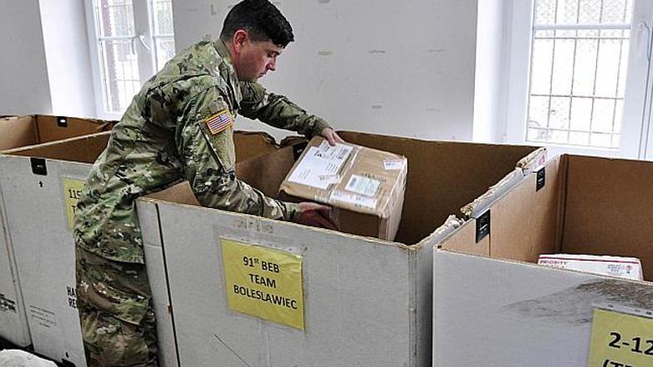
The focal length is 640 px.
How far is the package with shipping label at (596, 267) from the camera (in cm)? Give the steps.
Edge pixels: (539, 255), (642, 270)
True size ≈ 25.9 cm
Size in the image = √((642 - 539)² + (270 - 255)²) = 104 px
Distance from the camera = focal length · true size / size in the image = 640 · 25.9 / 104 = 159.4 cm
